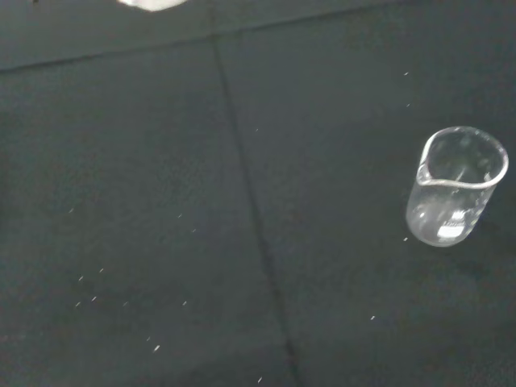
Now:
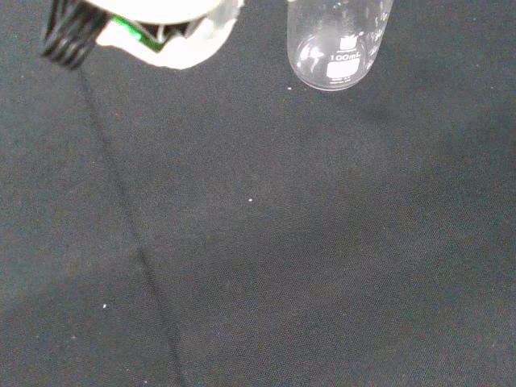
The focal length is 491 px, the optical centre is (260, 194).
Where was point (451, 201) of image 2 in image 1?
out of view
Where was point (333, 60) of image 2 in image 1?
[445, 224]
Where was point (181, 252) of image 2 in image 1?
[318, 348]
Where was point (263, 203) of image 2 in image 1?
[382, 321]
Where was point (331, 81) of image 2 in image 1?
[440, 239]
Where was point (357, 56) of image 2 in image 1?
[463, 224]
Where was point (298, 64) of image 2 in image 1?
[415, 223]
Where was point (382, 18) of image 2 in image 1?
[482, 202]
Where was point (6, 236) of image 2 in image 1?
[194, 315]
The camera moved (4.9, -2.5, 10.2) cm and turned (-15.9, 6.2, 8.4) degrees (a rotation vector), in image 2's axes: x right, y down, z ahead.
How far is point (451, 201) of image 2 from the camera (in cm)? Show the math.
Same point in image 1: out of view, so can't triangulate
Estimated depth ≈ 25.4 cm
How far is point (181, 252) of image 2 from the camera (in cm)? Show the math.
Same point in image 1: (318, 348)
Lens distortion: small
With the camera's turn undone = (318, 348) rotated by (15.9, -6.2, -8.4) degrees = (274, 201)
Shift in x = 274 - 181 = 93 px
Pixels from centre = 274 - 260 = 14 px
Depth = (focal length × move right - pixels from centre × move ahead) / shift = (491 × 4.9 - 14 × 10.2) / 93 = (2405.9 - 142.8) / 93 = 2263.1 / 93 = 24.3 cm
